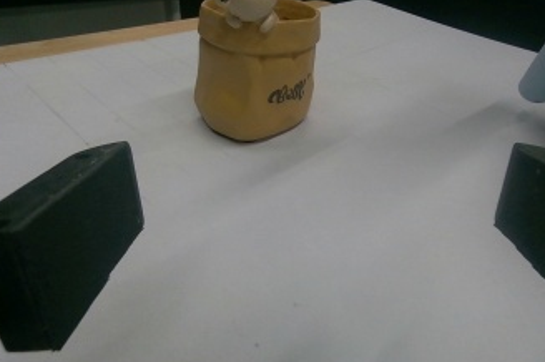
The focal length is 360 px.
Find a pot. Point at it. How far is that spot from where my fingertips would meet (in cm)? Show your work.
Where the fingertips would meet: pixel (317, 162), depth: about 10.8 cm
Pot: pixel (256, 70), depth: about 21.3 cm
Ahead = object depth - fingertip depth = 21.3 - 10.8 = 10.5 cm
Right of the fingertips: about -3.1 cm
Down from the fingertips: about -5.9 cm
Straight-line distance = sqrt(ahead^2 + right^2 + down^2) = sqrt(10.5^2 + (-3.1)^2 + (-5.9)^2) = 12.4 cm
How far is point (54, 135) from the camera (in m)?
0.23
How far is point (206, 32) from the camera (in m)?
0.21
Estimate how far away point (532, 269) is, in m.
0.18
